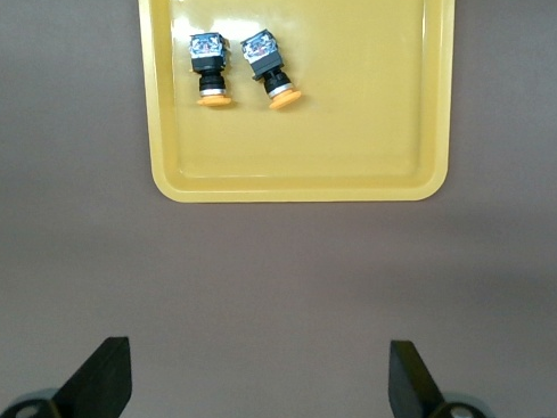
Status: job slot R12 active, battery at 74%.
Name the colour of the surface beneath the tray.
Grey
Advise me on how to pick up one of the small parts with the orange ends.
Grip it gently across its dark body.
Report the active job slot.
R12
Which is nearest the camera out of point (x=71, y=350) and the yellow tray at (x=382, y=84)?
The yellow tray at (x=382, y=84).
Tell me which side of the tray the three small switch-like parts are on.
There are only two, towards the left.
